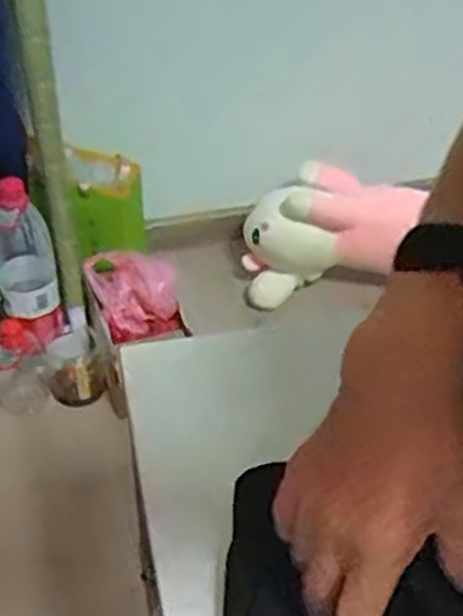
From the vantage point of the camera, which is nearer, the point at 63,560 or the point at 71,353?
the point at 63,560

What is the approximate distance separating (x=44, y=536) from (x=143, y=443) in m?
0.543

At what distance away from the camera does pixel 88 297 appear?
124.8 cm

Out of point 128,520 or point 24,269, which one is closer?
point 128,520

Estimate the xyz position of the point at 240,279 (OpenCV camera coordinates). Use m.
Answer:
(0.016, -0.050, 1.475)

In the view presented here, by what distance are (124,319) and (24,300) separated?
153 millimetres

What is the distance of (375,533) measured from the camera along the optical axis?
0.375 m

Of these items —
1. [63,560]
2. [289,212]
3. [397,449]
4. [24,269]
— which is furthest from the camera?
[289,212]

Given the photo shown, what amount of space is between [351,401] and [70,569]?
0.750 metres

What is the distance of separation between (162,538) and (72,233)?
836 mm

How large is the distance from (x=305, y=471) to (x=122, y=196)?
0.930 m

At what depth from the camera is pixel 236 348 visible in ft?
2.223

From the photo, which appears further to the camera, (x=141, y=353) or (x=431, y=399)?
(x=141, y=353)

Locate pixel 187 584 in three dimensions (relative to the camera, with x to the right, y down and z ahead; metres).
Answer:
(-0.027, 0.173, 0.493)

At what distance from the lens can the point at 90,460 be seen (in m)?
1.151

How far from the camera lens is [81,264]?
128.1 centimetres

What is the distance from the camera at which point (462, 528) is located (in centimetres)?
39.2

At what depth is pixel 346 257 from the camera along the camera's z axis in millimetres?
1458

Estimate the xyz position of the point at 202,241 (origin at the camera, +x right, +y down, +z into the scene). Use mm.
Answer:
(-54, -122, 1526)

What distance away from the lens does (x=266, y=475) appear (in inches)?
21.14

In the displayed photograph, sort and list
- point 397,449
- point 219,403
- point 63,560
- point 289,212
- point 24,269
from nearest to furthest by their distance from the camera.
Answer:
point 397,449
point 219,403
point 63,560
point 24,269
point 289,212

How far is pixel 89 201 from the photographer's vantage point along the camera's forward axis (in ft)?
4.223

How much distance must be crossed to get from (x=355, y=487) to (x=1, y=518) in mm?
789
